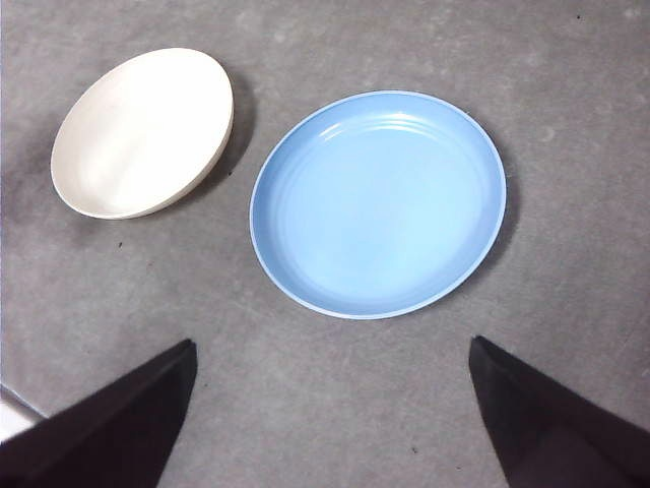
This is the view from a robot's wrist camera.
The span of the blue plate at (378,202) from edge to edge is 19.7 centimeters.
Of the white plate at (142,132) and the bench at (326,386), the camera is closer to the bench.
